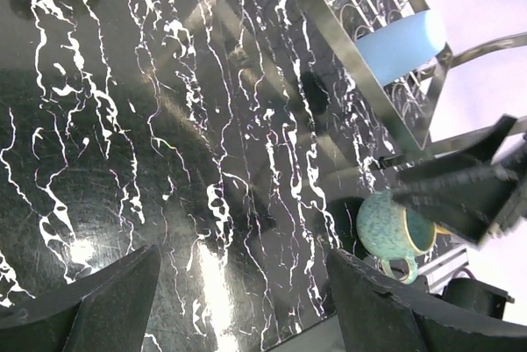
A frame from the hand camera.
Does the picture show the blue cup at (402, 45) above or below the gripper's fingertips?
above

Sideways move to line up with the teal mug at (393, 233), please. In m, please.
0.203 right

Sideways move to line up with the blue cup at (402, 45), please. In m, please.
0.202 right

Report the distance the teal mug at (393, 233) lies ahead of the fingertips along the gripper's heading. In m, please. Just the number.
0.202

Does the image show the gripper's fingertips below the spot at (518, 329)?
no

